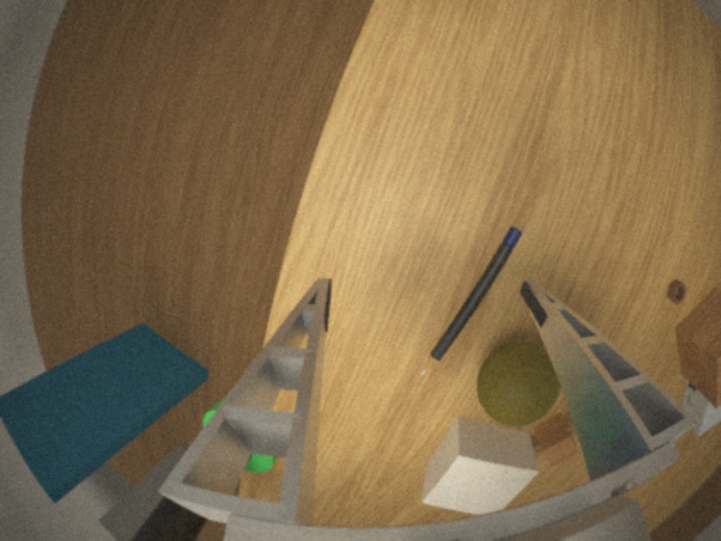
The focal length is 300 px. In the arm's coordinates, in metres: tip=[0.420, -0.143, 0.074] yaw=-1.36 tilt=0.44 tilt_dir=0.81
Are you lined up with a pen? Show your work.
Pen: pixel (475, 296)
Spot straight below the gripper: (435, 249)
Gap right in the image: about 0.028 m
Gap up in the image: about -0.027 m
Image right, in the arm's axes = (cos(yaw), sin(yaw)) = (cos(-1.36), sin(-1.36)) = (0.209, -0.978)
Image up, in the arm's axes = (-sin(yaw), cos(yaw)) = (0.978, 0.209)
Move = gap right * image right + gap up * image up = 0.028 * (0.209, -0.978) + (-0.027) * (0.978, 0.209) = (-0.021, -0.033) m
Goal = tip + move = (0.420, -0.143) + (-0.021, -0.033) = (0.399, -0.176) m
Length of the move = sqrt((-0.021)^2 + (-0.033)^2) = 0.039 m
Lined up (within 0.02 m)? 0.039 >= 0.02, so no
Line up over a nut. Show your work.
Nut: pixel (679, 292)
Spot straight below the gripper: (435, 249)
Gap right in the image: about 0.208 m
Gap up in the image: about -0.016 m
Image right, in the arm's axes = (cos(yaw), sin(yaw)) = (cos(-1.36), sin(-1.36)) = (0.209, -0.978)
Image up, in the arm's axes = (-sin(yaw), cos(yaw)) = (0.978, 0.209)
Move = gap right * image right + gap up * image up = 0.208 * (0.209, -0.978) + (-0.016) * (0.978, 0.209) = (0.028, -0.207) m
Goal = tip + move = (0.420, -0.143) + (0.028, -0.207) = (0.448, -0.350) m
Length of the move = sqrt(0.028^2 + (-0.207)^2) = 0.209 m
Lined up before the move (within 0.02 m)? 0.209 >= 0.02, so no
